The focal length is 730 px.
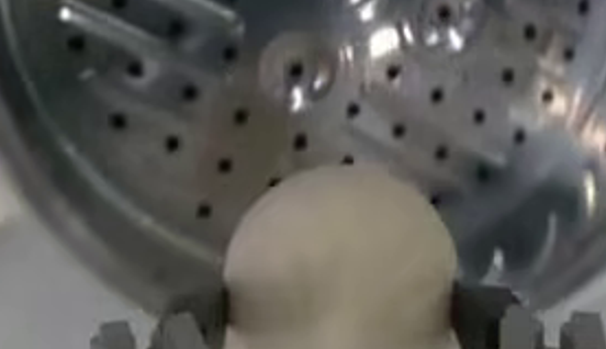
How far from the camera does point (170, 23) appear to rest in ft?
0.99

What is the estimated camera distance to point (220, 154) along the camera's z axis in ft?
1.05

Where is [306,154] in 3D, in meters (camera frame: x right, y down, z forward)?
(0.002, -0.009, 0.328)

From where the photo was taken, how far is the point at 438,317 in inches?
9.26

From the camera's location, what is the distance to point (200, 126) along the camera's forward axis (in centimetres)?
31.6

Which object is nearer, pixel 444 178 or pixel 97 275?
pixel 97 275

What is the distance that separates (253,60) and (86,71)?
6.9 cm

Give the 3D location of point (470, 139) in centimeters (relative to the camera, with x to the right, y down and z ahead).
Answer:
(8.0, -1.7, 34.4)

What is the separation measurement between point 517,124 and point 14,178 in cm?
22.8

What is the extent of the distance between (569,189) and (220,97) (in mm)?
160

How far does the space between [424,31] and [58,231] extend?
183 millimetres

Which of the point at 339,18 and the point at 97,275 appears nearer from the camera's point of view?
the point at 97,275

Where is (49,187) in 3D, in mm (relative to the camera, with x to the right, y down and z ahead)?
(-82, 4, 237)

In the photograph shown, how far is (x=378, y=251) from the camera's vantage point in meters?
0.23

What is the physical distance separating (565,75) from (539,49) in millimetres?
19

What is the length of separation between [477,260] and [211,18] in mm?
157

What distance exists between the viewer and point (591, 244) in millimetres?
289

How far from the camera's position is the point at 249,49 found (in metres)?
0.31

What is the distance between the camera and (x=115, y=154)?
31.2 cm

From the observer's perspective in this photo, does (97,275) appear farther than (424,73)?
No

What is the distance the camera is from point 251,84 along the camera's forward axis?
0.32 meters
